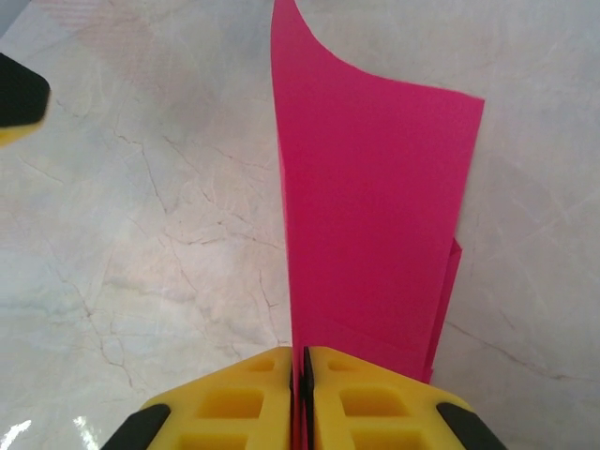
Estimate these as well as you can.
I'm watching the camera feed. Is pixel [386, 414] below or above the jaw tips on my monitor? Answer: Below.
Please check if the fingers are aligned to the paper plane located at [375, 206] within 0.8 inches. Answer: No.
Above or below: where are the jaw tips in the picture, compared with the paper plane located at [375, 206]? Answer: Below.
